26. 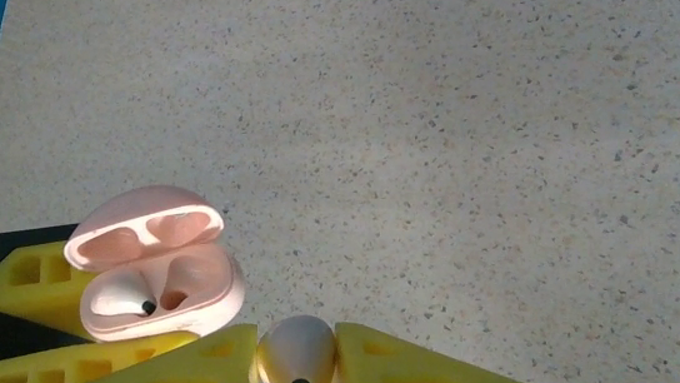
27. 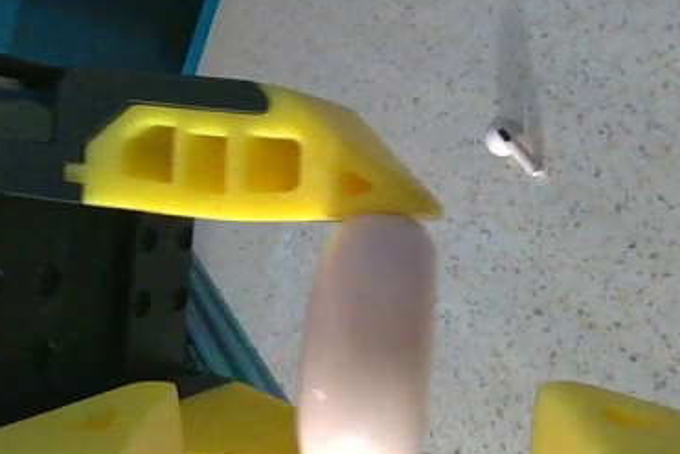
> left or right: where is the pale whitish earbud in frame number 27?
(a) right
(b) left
(a) right
